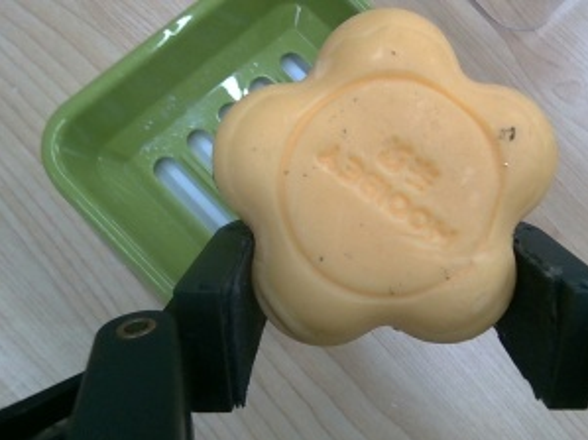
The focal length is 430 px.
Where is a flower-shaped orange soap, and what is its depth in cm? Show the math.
Location: (384, 158)
Opposite edges: (304, 81), (488, 325)
Size in the image = √((488 − 304)² + (325 − 81)²) = 306 px
Physical size ≈ 5.2 cm
Distance = focal length × physical size ÷ size in the image = 430 × 5.2 ÷ 306 = 7.3 cm
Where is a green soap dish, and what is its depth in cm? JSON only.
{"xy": [130, 132], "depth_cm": 16.4}
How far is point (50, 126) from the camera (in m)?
0.141
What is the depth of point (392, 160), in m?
0.068
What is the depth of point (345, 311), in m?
0.071
